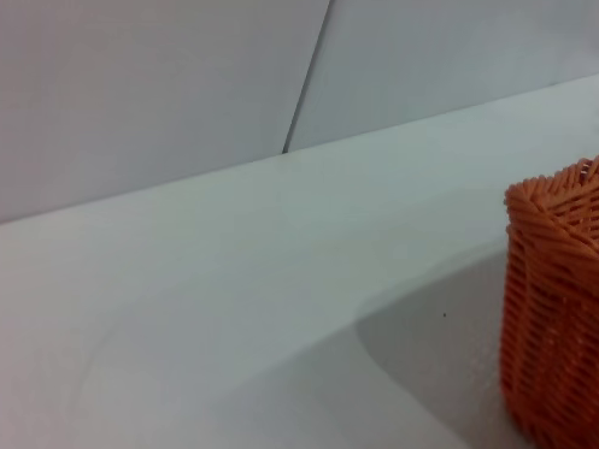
quick check: the spot at pixel (306, 237) or the spot at pixel (318, 160) closer to cam?
Out of the spot at pixel (306, 237) and the spot at pixel (318, 160), closest to the camera is the spot at pixel (306, 237).

In this image, which is closer: the spot at pixel (482, 271) or the spot at pixel (127, 346)?
Looking at the spot at pixel (482, 271) and the spot at pixel (127, 346), what sits nearer the lens is the spot at pixel (127, 346).

How far from the camera would you say the spot at pixel (165, 329) is (centimetres)? No need to be exact.
The spot at pixel (165, 329) appears at a camera distance of 30 cm.

Is the camera closer to the spot at pixel (470, 11) than to the spot at pixel (11, 346)? Return a boolean.
False

